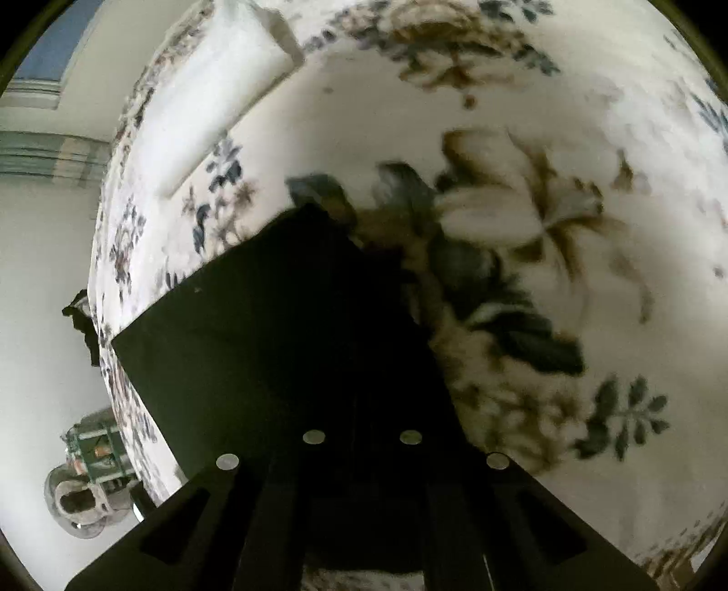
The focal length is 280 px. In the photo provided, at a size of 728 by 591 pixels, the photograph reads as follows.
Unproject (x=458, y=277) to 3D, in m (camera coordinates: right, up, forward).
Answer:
(0.057, 0.017, 0.157)

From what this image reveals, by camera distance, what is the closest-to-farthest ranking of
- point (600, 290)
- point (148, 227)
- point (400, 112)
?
point (600, 290), point (400, 112), point (148, 227)

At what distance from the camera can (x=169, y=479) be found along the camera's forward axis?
1.092ft

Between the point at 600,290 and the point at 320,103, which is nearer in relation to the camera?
the point at 600,290

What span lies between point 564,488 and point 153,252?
1.720 feet

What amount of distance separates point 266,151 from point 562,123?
24.5 cm

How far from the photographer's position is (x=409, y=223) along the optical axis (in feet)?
0.55

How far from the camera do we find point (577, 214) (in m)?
0.12

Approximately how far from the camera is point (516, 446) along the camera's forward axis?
14.0 cm

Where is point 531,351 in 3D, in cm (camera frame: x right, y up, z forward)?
(9.7, -2.5, 13.9)

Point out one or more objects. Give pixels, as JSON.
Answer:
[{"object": "dark cloth", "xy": [282, 346]}]

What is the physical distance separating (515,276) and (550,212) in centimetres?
4.6

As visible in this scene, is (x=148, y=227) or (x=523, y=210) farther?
(x=148, y=227)

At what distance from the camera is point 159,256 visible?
0.31 m

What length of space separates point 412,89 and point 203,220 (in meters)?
0.24

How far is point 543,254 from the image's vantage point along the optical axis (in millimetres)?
134

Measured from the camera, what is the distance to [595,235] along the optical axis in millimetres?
118

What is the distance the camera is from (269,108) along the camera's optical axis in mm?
226
